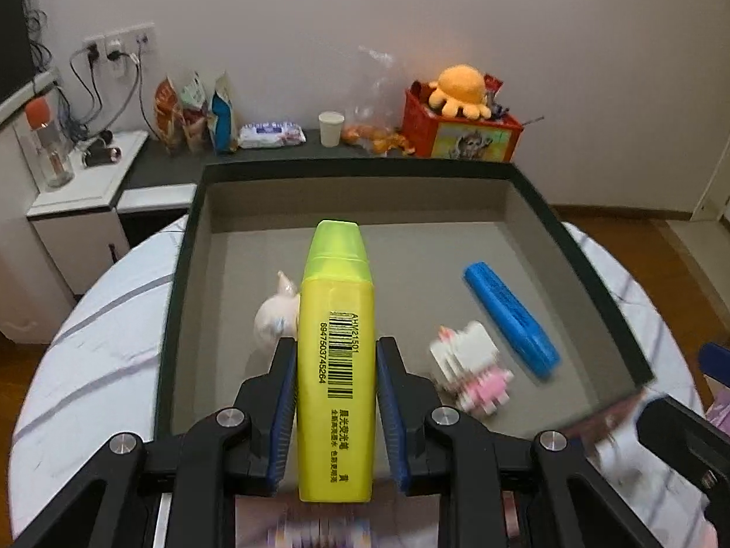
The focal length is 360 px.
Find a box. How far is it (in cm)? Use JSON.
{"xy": [437, 135], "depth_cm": 94.4}
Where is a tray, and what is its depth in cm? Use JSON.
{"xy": [427, 217], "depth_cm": 31.9}
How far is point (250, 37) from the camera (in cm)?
87.9
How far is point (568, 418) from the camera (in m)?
0.19
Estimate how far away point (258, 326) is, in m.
0.19
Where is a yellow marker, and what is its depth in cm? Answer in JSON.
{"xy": [336, 294], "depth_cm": 12.0}
